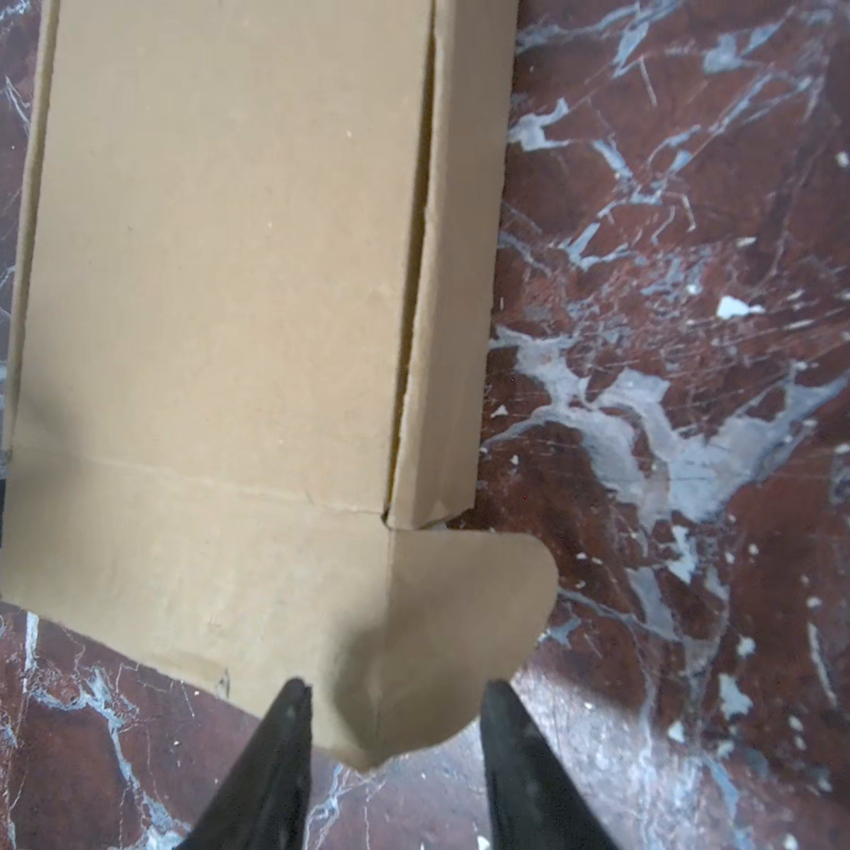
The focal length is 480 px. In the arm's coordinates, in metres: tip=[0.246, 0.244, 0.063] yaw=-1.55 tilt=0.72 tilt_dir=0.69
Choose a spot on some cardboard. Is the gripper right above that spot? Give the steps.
Cardboard: pixel (263, 172)
Where the gripper would land: (405, 682)
Gap right in the picture ≈ -0.034 m
Gap up in the picture ≈ 0.111 m
Picture right, in the arm's axes = (cos(yaw), sin(yaw)) = (cos(-1.55), sin(-1.55)) = (0.021, -1.000)
Picture up, in the arm's axes = (-sin(yaw), cos(yaw)) = (1.000, 0.021)
Move = gap right · picture right + gap up · picture up = -0.034 · (0.021, -1.000) + 0.111 · (1.000, 0.021) = (0.110, 0.036) m
Target = tip + move = (0.246, 0.244) + (0.110, 0.036) = (0.356, 0.280) m
Distance to move = √(0.110² + 0.036²) = 0.116 m
Lined up (within 0.02 m)? 0.116 ≥ 0.02, so no
